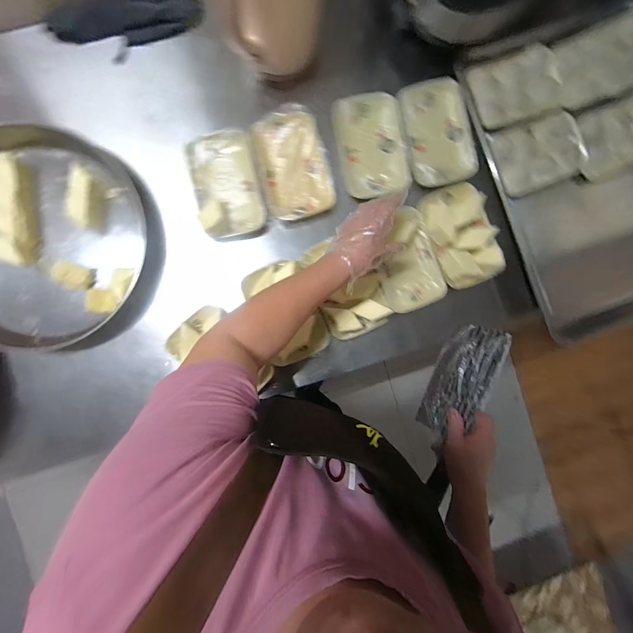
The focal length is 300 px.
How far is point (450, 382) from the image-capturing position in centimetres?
51.0

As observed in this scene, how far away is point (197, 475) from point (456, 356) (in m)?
0.453

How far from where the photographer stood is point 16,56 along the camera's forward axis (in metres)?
0.544

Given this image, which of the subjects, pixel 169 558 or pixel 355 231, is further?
pixel 355 231

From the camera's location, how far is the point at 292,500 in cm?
22.8

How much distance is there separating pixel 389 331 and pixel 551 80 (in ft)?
1.916

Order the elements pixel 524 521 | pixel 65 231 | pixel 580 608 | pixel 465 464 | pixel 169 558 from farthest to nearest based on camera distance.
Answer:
pixel 524 521
pixel 580 608
pixel 65 231
pixel 465 464
pixel 169 558

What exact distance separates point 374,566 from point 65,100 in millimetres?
865

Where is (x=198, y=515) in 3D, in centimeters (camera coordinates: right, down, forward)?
(-7.3, 12.2, 18.2)

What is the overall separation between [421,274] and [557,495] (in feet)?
5.229

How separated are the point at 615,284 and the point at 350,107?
0.838 m

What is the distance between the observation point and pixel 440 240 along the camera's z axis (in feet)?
1.894

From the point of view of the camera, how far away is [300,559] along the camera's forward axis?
194mm

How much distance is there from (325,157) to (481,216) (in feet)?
1.051

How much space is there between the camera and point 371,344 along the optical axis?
60.1cm

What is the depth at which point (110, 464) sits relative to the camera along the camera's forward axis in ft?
0.699

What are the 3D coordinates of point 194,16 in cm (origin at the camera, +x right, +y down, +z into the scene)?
(-22.5, -55.5, 54.8)

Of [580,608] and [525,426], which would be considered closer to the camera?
[580,608]

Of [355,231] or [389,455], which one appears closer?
[389,455]

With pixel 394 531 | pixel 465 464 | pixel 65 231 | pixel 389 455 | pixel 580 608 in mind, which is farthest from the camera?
pixel 580 608

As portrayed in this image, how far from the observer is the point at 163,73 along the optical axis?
0.568 m

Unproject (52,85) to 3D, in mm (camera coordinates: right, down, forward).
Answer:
(-499, -436, 559)

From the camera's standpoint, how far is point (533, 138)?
59.2cm
